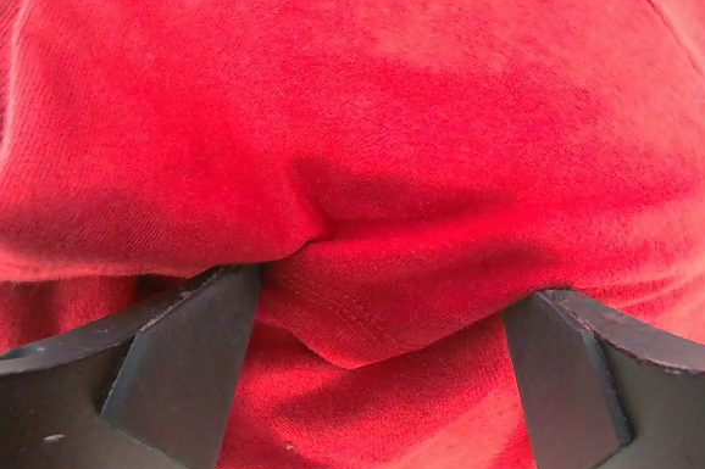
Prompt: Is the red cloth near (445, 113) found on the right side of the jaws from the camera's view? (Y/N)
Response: Y

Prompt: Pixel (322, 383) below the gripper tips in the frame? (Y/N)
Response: Y

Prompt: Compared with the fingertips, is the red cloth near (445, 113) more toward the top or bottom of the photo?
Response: top

